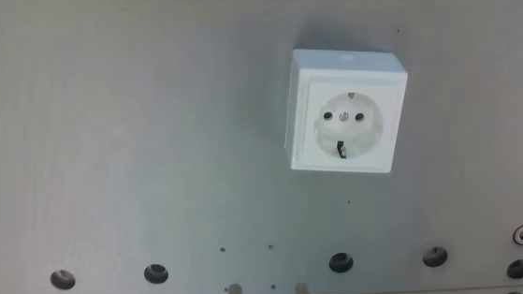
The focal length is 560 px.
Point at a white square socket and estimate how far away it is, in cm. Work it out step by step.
Position in the image: (345, 95)
Endpoints: (342, 170), (349, 52)
Apparent size = √((349 − 342)² + (170 − 52)²) = 118 px
True size ≈ 6.9 cm
Depth = focal length × true size / apparent size = 560 × 6.9 / 118 = 32.7 cm
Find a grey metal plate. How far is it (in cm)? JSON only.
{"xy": [121, 113], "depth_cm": 36.6}
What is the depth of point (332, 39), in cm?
34.6
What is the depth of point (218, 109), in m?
0.365
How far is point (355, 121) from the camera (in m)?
0.328
